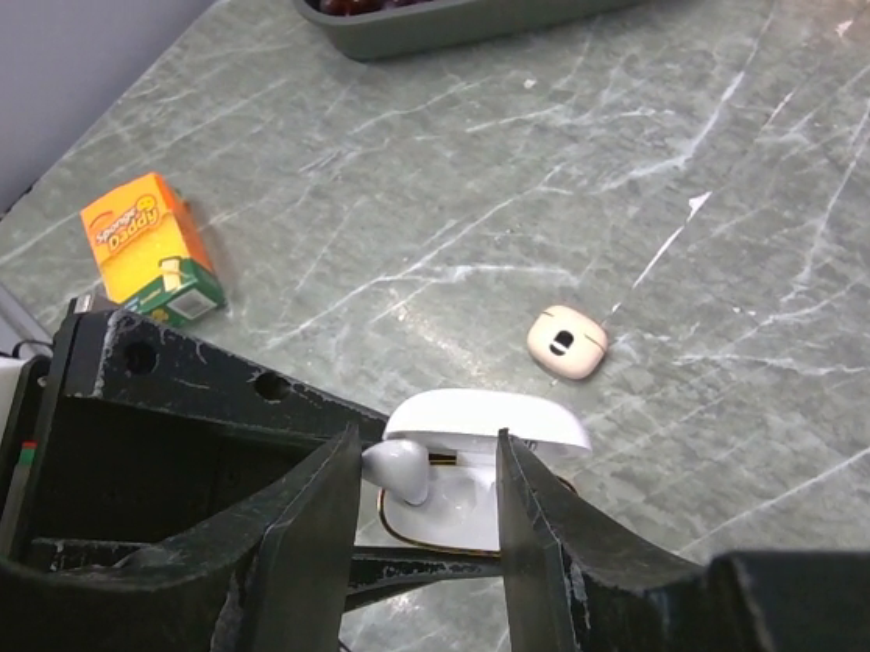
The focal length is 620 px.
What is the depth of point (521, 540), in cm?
9.7
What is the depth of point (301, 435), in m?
0.16
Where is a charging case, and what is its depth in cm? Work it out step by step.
Position in the image: (456, 421)
Endpoints: (478, 553), (490, 393)
Size in the image = √((490 - 478)² + (553 - 393)²) = 160 px
Real size ≈ 4.2 cm
Distance from the camera = focal length · real size / size in the image = 620 · 4.2 / 160 = 16.3 cm
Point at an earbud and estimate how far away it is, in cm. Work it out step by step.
Position in the image: (396, 464)
Endpoints: (396, 440), (396, 496)
Size in the image = 496 - 440 = 56 px
Real size ≈ 1.4 cm
Distance from the camera = focal length · real size / size in the image = 620 · 1.4 / 56 = 15.5 cm
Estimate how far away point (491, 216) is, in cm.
49.4
